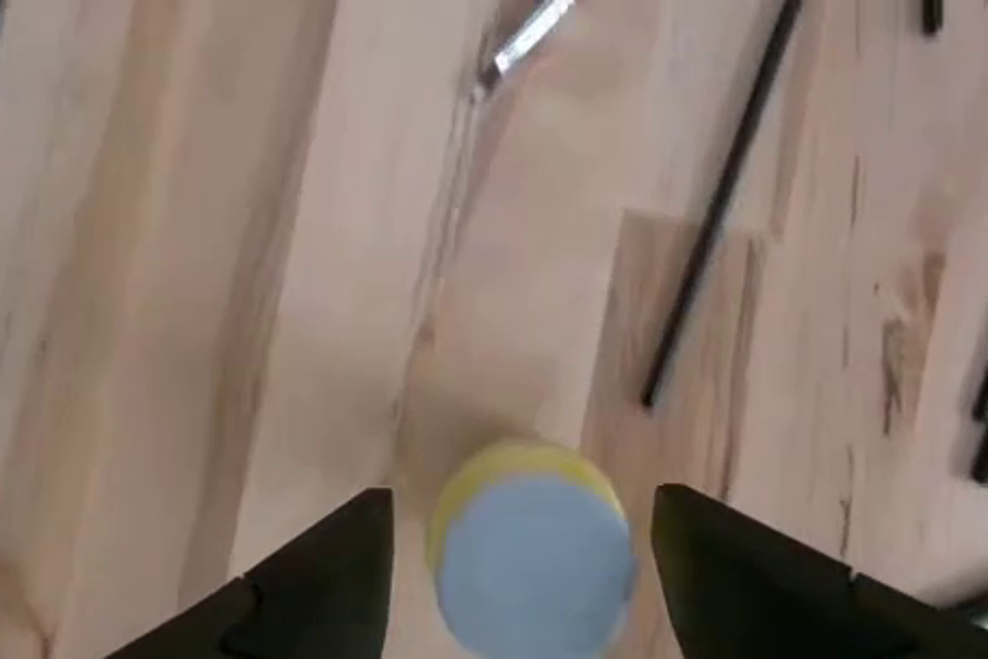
Query: The pale cap at 534,556 is how far from the camera? In cm, please. No need to be exact.
Result: Approximately 9cm.
